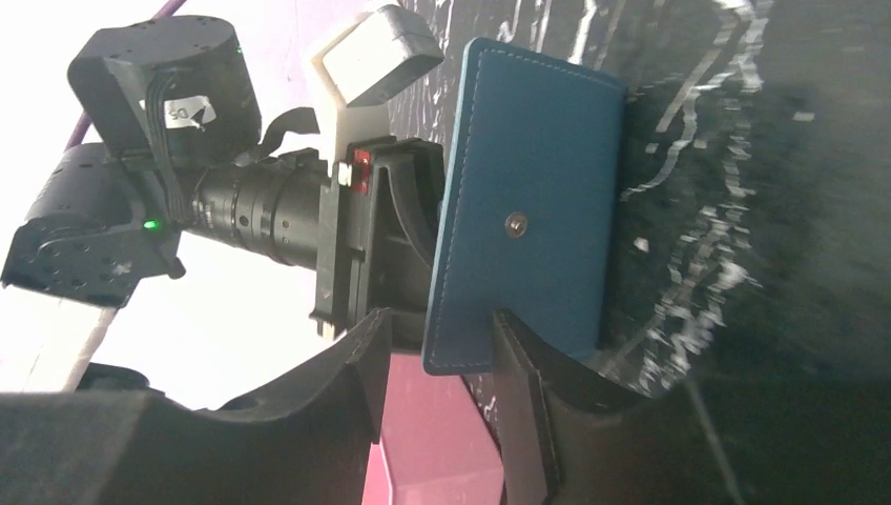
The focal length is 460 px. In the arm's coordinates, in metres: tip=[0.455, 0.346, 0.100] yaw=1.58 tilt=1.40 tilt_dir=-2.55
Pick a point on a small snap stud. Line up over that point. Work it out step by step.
Small snap stud: at (514, 221)
Spot straight below the gripper: (458, 310)
Offset right in the picture ≈ 0.008 m
Offset up in the picture ≈ 0.030 m
Picture right, in the arm's axes = (cos(yaw), sin(yaw)) = (cos(1.58), sin(1.58)) = (-0.009, 1.000)
Picture up, in the arm's axes = (-sin(yaw), cos(yaw)) = (-1.000, -0.009)
Move = offset right × picture right + offset up × picture up = 0.008 × (-0.009, 1.000) + 0.030 × (-1.000, -0.009) = (-0.030, 0.008) m
Goal = tip + move = (0.455, 0.346) + (-0.030, 0.008) = (0.425, 0.354) m
Length of the move = √((-0.030)² + 0.008²) = 0.031 m
Already lined up (within 0.02 m)? 0.031 ≥ 0.02, so no
